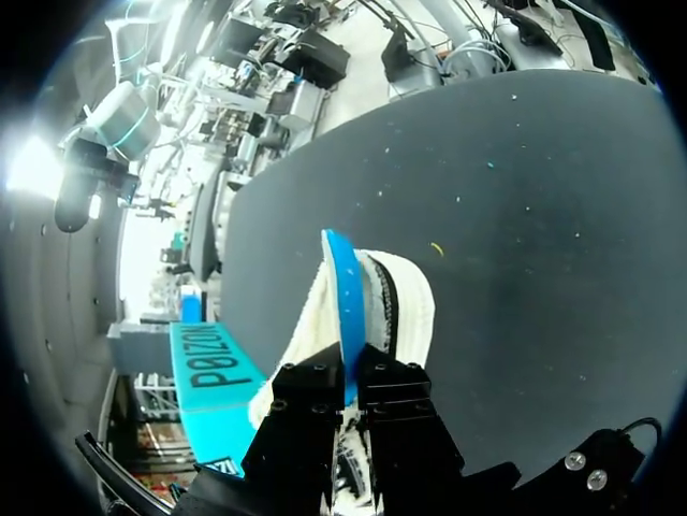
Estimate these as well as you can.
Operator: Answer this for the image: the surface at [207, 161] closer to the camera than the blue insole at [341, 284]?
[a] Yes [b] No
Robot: b
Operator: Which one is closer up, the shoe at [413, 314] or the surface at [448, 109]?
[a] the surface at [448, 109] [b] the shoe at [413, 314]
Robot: b
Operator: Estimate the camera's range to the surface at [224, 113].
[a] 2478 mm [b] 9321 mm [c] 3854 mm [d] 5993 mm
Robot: a
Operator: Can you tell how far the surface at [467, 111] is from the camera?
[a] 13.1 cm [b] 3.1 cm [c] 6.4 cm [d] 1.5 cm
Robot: a
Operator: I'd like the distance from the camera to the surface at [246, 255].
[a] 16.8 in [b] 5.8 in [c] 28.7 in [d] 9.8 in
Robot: a
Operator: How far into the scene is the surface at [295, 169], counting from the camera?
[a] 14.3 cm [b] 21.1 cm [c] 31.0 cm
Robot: c
